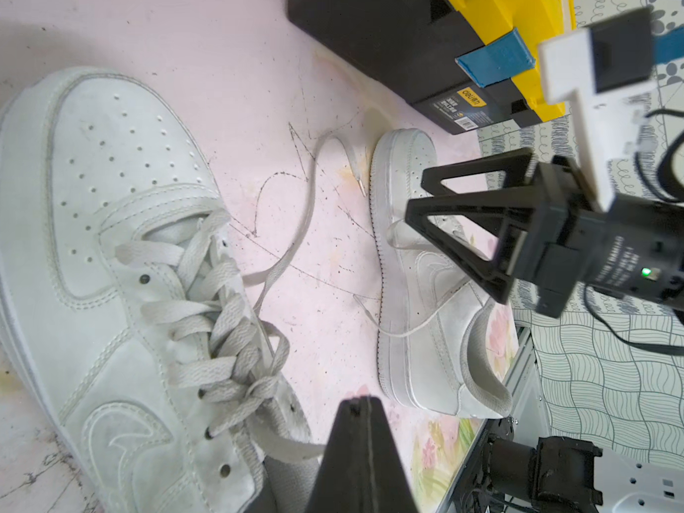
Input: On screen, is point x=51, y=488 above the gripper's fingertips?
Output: No.
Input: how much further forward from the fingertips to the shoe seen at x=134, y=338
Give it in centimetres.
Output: Close to 4.3 centimetres.
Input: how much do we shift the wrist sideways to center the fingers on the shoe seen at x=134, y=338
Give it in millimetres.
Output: Should be 93 millimetres to the left.
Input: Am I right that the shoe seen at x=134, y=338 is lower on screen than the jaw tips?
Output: No.
